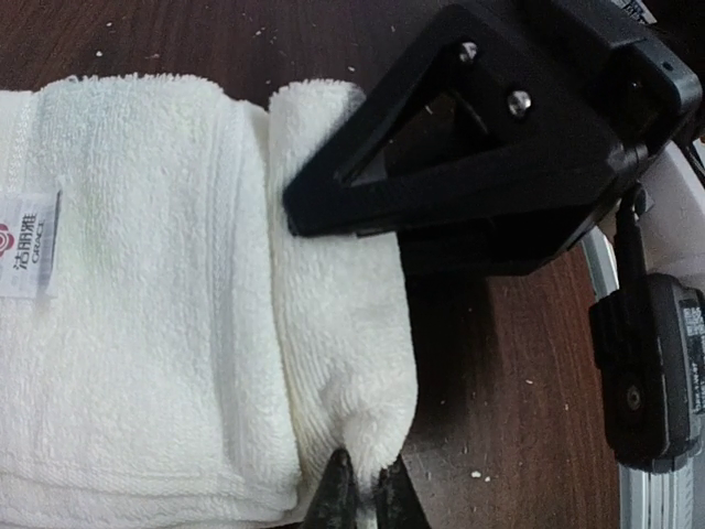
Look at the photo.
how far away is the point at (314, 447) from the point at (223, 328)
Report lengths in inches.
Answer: 1.6 inches
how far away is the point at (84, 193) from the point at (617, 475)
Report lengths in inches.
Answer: 11.6 inches
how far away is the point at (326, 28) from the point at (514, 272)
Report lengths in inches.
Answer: 6.2 inches
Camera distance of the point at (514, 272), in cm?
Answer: 12.5 centimeters
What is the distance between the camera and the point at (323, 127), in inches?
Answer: 4.0 inches
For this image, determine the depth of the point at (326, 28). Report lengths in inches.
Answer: 6.7 inches
